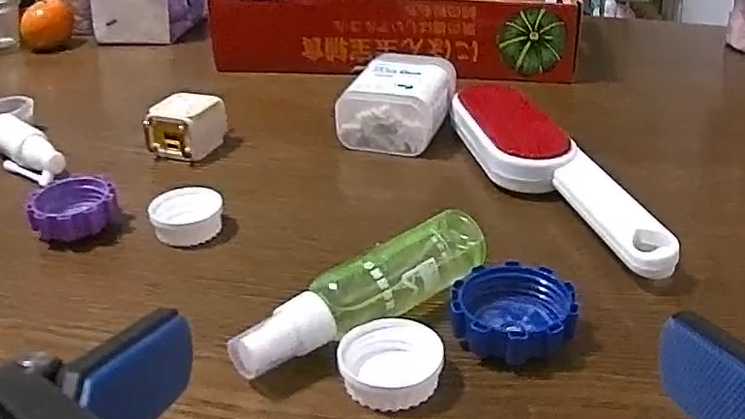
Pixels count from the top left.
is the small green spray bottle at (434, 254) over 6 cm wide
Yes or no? No.
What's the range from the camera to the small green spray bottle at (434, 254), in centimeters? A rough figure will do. Somewhere near 32 cm.
